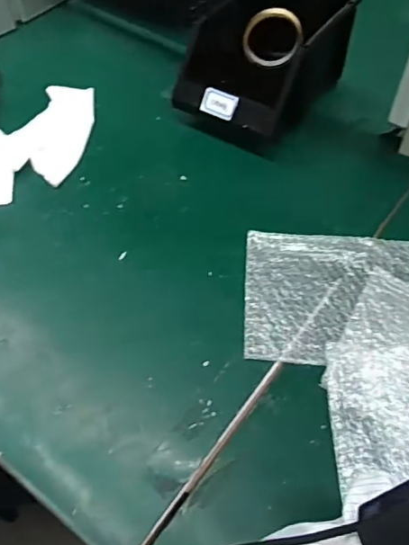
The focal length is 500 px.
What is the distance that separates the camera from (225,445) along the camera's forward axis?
0.445 m

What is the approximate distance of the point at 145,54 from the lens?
0.821 meters

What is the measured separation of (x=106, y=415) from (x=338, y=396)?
0.700 feet

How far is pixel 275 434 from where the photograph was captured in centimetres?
45.1

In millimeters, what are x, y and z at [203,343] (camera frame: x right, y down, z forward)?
(-1, 72, 506)

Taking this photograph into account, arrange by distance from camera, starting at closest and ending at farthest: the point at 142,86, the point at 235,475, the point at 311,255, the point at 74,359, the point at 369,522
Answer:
the point at 369,522 < the point at 235,475 < the point at 74,359 < the point at 311,255 < the point at 142,86

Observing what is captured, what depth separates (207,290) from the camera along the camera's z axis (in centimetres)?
54.1

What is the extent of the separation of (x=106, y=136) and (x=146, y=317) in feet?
0.953

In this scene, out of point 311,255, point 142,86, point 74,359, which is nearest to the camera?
point 74,359

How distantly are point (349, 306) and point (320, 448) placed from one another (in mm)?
154

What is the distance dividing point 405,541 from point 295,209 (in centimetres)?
40.5

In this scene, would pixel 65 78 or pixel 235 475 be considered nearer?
pixel 235 475

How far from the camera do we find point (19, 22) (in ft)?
2.831

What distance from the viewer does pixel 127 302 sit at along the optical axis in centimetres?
54.3

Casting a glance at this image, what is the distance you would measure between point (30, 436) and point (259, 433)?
8.03 inches

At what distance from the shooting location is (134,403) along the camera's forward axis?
0.473 metres

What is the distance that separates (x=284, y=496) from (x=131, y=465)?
132mm

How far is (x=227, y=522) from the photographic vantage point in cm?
40.8

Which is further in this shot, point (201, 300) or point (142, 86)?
point (142, 86)

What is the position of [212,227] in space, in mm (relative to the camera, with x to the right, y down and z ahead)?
(9, -52, 592)

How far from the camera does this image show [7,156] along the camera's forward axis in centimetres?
64.6

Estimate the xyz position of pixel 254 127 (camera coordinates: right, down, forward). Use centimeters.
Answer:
(6.3, -18.4, 63.6)

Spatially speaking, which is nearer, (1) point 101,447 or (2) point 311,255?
(1) point 101,447
